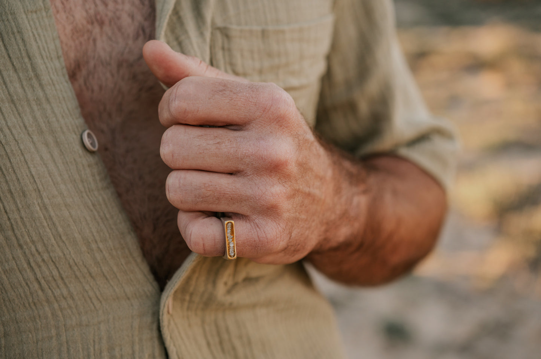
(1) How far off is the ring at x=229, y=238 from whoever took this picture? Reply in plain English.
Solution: The ring at x=229, y=238 sits about 236 millimetres away.
